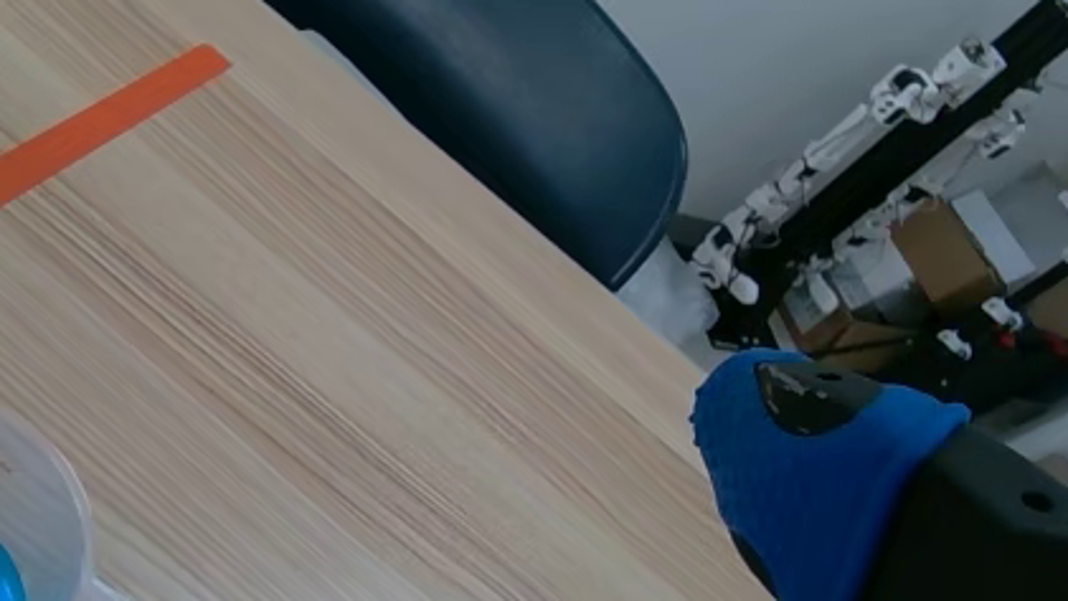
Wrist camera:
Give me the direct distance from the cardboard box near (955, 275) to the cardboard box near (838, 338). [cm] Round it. 24
